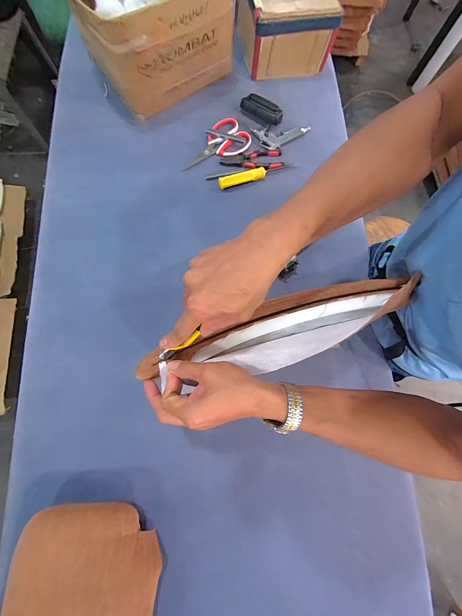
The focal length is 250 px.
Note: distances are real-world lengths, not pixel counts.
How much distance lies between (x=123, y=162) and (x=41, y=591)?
0.836 meters

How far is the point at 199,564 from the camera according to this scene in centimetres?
44.0

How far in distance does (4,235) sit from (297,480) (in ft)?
5.347

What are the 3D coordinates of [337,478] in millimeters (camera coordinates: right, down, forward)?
(205, 330, 485)

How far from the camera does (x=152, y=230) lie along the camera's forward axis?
22.92 inches

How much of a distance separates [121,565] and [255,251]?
0.521 m

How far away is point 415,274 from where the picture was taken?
12.66 inches

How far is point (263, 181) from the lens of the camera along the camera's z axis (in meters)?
0.619

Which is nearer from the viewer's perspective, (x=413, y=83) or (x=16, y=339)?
(x=16, y=339)

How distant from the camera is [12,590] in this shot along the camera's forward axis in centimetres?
36.4

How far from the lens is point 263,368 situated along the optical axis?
1.038 feet

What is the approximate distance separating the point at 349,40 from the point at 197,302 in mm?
2138

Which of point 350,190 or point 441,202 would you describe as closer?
point 350,190

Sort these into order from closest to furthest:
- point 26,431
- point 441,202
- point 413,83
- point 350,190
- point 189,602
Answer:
point 350,190 → point 441,202 → point 189,602 → point 26,431 → point 413,83

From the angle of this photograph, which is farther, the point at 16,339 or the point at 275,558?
the point at 16,339

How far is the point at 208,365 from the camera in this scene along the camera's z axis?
11.31 inches

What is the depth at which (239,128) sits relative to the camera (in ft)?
2.102

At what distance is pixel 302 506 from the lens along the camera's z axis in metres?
0.468

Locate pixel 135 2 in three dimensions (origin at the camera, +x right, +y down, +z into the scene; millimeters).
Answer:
(-191, -609, 502)

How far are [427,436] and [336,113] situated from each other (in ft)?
2.522

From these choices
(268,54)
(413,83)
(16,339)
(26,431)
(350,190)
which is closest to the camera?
(350,190)

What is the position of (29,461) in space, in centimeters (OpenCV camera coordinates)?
(-38.6, 29.5, 48.2)

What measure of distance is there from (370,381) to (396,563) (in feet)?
1.006
